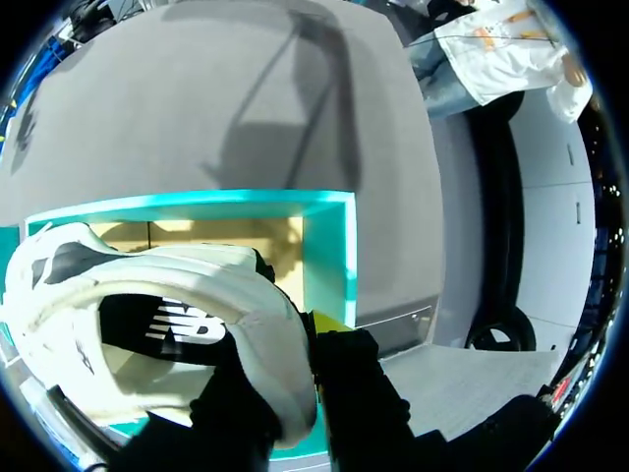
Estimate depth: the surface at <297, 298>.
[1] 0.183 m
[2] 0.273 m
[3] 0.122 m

2

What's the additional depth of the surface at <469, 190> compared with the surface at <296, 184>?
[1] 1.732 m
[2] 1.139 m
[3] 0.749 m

2

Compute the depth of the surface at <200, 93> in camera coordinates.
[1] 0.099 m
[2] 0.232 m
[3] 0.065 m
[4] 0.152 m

2

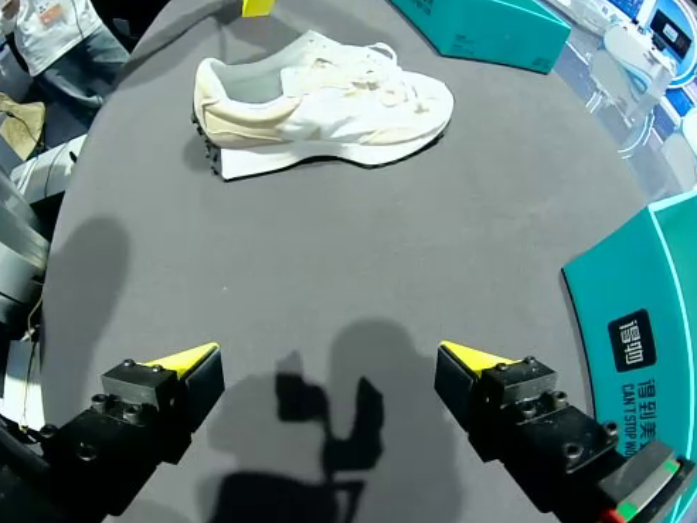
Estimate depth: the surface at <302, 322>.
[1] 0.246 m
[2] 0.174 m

1

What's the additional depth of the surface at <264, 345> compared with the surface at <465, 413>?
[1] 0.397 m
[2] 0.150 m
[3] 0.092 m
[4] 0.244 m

2

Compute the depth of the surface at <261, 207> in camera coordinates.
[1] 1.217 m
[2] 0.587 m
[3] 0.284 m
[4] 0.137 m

3

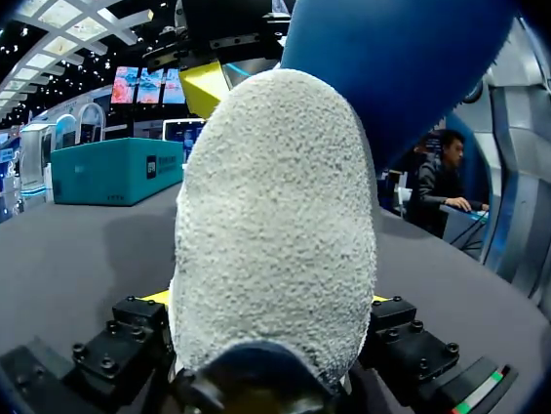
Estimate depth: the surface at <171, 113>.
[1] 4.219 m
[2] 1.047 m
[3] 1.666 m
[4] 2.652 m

1

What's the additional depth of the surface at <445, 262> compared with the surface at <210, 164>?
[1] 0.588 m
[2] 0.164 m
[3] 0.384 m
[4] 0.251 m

2

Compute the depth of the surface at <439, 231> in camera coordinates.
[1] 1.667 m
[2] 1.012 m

2

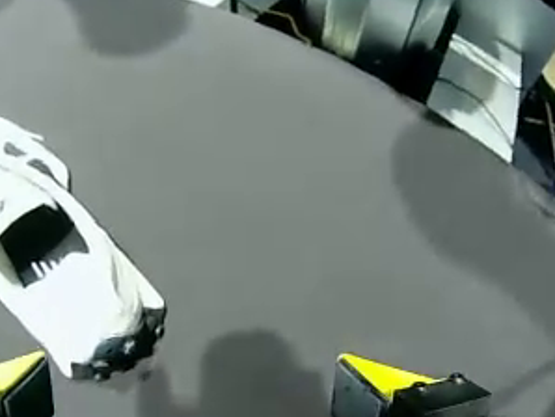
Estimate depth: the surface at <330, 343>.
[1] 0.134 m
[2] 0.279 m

2

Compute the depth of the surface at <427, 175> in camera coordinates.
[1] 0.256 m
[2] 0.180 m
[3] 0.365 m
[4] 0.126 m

3

